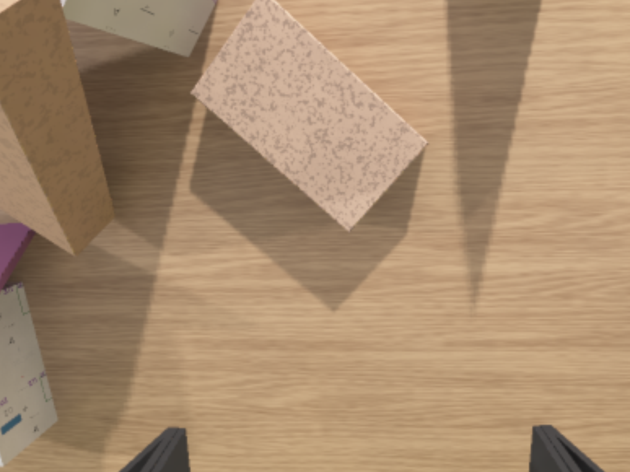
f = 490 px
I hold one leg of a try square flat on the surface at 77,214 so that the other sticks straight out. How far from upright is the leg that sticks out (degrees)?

90

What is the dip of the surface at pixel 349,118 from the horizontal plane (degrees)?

0

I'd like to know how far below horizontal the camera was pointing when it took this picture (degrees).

74

